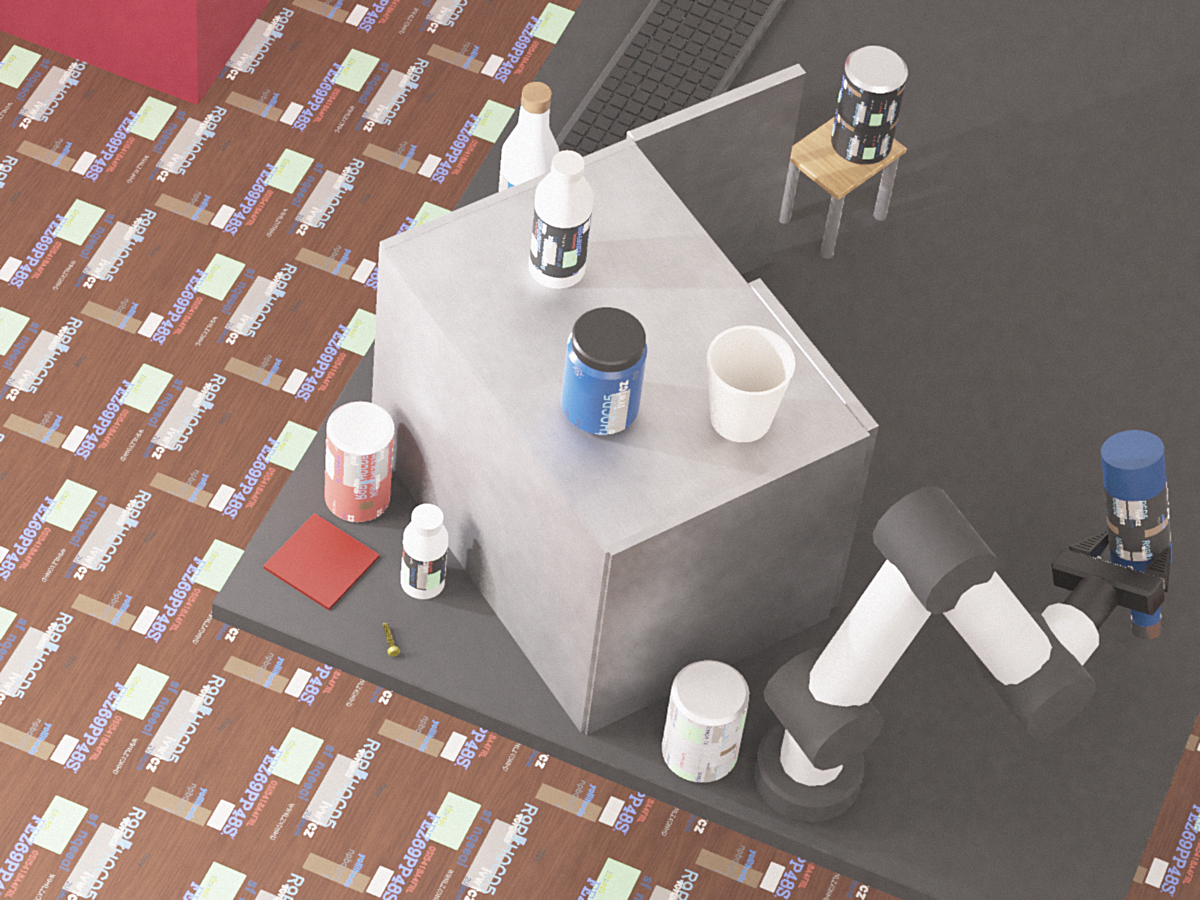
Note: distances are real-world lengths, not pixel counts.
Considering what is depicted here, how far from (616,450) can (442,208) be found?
154.8 centimetres

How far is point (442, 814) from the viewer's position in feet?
14.270

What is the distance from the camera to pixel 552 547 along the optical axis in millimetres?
3459

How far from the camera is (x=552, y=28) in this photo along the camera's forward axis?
16.834ft

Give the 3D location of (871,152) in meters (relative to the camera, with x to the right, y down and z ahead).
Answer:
(0.288, -0.315, 3.897)

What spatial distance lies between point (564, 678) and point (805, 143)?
2.311ft

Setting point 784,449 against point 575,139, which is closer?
point 784,449

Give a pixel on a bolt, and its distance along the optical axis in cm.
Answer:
(390, 640), 362.7 cm

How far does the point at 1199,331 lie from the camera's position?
3960mm

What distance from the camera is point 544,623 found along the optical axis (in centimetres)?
355.7

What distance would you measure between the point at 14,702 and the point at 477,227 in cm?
113.5

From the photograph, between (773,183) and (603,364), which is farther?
(773,183)

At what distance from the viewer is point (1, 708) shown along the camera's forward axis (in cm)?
439.0

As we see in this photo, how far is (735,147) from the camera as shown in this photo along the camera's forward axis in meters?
3.761

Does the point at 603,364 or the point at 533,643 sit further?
the point at 533,643

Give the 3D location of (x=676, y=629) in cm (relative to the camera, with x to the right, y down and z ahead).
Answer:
(7.3, 17.2, 352.8)

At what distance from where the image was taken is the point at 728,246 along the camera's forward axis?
3.896 metres

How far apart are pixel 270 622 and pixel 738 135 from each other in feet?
2.253
